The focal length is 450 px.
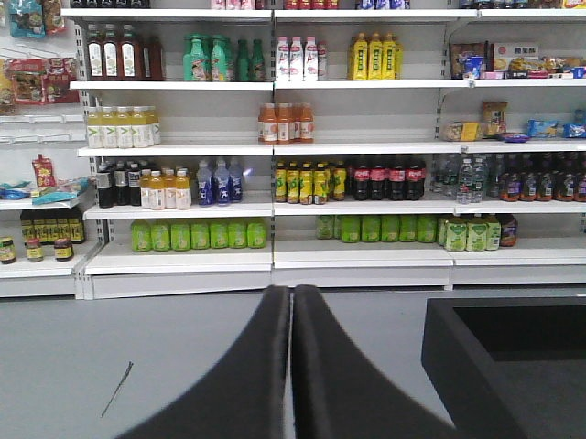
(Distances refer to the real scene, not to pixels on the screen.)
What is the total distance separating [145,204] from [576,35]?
2330 millimetres

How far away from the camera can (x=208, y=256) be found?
7.544 ft

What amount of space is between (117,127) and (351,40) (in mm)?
1207

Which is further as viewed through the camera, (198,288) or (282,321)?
(198,288)

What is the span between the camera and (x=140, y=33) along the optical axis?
2.201 m

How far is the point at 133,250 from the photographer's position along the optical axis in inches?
93.27

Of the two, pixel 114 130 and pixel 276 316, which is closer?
pixel 276 316

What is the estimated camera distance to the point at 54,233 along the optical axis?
2.418 metres

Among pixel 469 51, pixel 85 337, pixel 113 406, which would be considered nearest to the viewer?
pixel 113 406

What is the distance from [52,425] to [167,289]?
2.833 ft

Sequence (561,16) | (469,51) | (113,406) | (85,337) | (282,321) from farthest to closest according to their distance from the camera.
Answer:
(469,51)
(561,16)
(85,337)
(113,406)
(282,321)

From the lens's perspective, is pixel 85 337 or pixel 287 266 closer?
pixel 85 337

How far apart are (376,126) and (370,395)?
2439mm

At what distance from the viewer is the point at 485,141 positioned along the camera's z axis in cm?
229.2

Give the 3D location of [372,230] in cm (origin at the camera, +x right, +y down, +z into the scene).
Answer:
(44.1, 14.0, 242.9)

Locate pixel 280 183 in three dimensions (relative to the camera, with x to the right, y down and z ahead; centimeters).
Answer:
(-4.6, -10.9, 227.8)

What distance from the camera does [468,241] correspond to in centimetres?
230.0

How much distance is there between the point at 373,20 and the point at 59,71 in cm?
153.6

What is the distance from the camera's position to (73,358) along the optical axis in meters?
1.742

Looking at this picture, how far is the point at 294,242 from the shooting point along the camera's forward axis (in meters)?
2.476

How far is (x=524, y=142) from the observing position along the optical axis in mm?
2236

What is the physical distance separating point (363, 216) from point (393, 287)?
40.0 centimetres

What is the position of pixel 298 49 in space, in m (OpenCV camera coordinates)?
(0.038, -0.714, 2.089)
